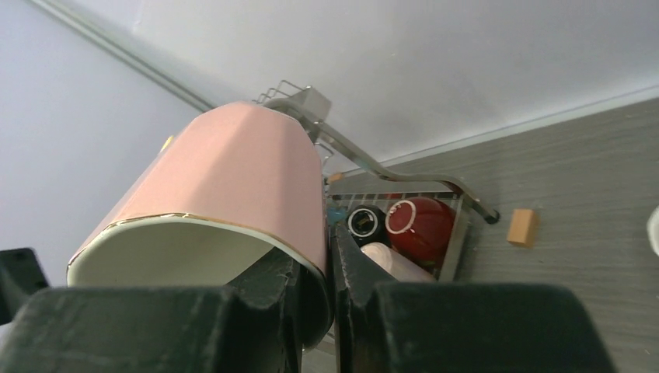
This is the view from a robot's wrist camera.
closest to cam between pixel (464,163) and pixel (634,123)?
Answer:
Pixel (634,123) is nearer the lens.
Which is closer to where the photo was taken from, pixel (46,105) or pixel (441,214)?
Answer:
Should be pixel (441,214).
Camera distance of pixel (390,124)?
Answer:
Somewhere near 71.8 centimeters.
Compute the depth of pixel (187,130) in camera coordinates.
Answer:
About 13.2 centimeters.
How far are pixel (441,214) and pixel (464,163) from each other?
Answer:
About 17.9 centimeters apart.
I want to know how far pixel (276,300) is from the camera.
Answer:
Maybe 6.6 centimeters.
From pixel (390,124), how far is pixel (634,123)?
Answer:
39.1 centimeters or so.
